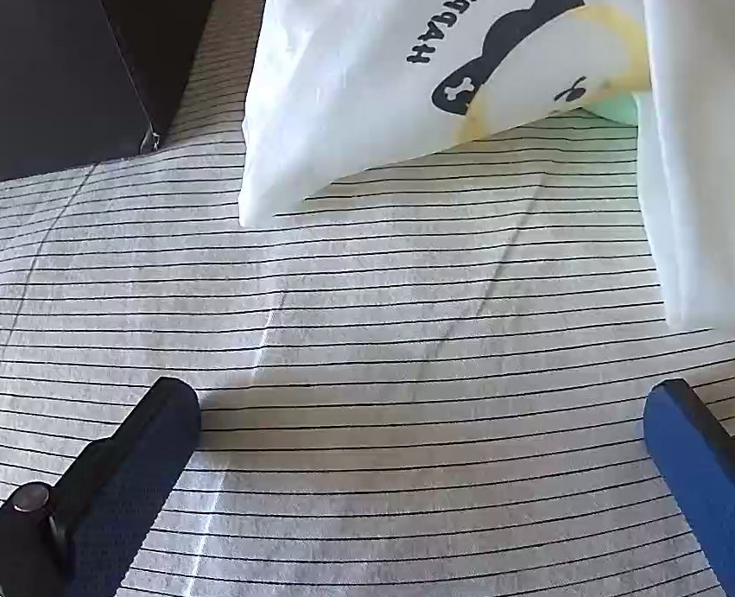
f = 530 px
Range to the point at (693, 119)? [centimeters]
I'd say 10.1 cm.
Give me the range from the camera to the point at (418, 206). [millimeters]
The camera is 141 mm from the point at (418, 206).
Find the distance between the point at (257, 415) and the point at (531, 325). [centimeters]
About 6.6 cm, straight-line.
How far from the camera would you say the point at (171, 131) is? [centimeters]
16.8 cm.
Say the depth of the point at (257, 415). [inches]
I'd say 4.6 in.
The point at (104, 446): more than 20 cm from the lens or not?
No.
